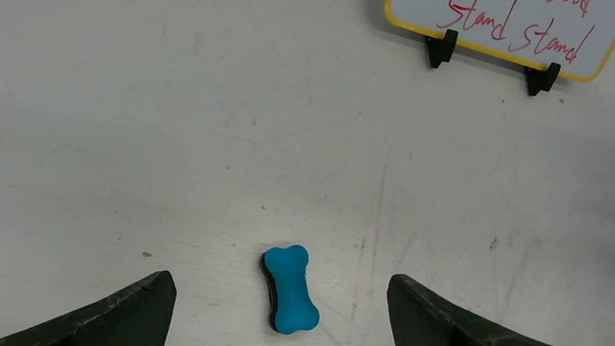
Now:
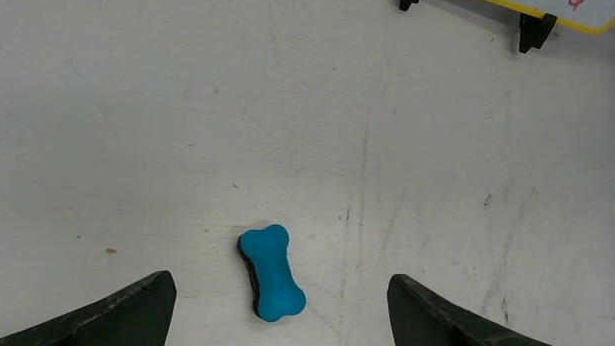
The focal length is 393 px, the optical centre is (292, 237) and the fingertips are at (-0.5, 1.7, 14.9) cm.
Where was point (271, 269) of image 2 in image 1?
[289, 285]
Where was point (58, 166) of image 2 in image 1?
[109, 175]
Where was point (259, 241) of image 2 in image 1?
[281, 258]
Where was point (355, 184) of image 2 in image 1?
[372, 217]
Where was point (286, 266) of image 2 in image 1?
[303, 284]
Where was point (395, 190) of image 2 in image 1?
[408, 226]
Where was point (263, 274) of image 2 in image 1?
[282, 289]
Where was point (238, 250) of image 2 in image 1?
[260, 265]
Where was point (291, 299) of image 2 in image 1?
[305, 315]
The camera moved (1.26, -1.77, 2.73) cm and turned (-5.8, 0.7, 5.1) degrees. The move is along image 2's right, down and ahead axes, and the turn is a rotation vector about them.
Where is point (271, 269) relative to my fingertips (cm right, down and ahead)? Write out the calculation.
In image 1: (289, 285)
Lens distortion: small
With the camera's turn undone = (289, 285) rotated by (5.8, -0.7, -5.1) degrees = (287, 245)
Shift in y = 245 - 269 = -24 px
Pixels from centre = 245 - 237 = 8 px
Depth = (focal length · move down - pixels from centre · move ahead) / shift = (393 · (-1.77) - 8 · 2.73) / (-24) = (-695.61 - 21.84) / (-24) = -717.45 / (-24) = 29.9 cm
Right of the camera = (x - centre x) · depth / focal length = (271 - 292) · 29.9 / 393 = -1.6 cm
Down from the camera = (y - centre y) · depth / focal length = (269 - 237) · 29.9 / 393 = 2.4 cm
Offset = (right, down, depth) - fingertips = (-1.6, 2.4, 29.9) - (-0.5, 1.7, 14.9) = (-1.1, 0.7, 15.0) cm
Would closing now pinch that exact spot? no
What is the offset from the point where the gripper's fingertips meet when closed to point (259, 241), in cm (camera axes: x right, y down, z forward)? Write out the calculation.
In image 1: (281, 258)
Lens distortion: small
With the camera's turn undone = (281, 258) rotated by (5.8, -0.7, -5.1) degrees = (276, 219)
Shift in y = 219 - 241 = -22 px
Pixels from centre = 219 - 237 = -18 px
Depth = (focal length · move down - pixels from centre · move ahead) / shift = (393 · (-1.77) - (-18) · 2.73) / (-22) = (-695.61 - (-49.14)) / (-22) = -646.47 / (-22) = 29.4 cm
Right of the camera = (x - centre x) · depth / focal length = (259 - 292) · 29.4 / 393 = -2.5 cm
Down from the camera = (y - centre y) · depth / focal length = (241 - 237) · 29.4 / 393 = 0.3 cm
Offset = (right, down, depth) - fingertips = (-2.5, 0.3, 29.4) - (-0.5, 1.7, 14.9) = (-2.0, -1.4, 14.5) cm
Would closing now pinch that exact spot? no
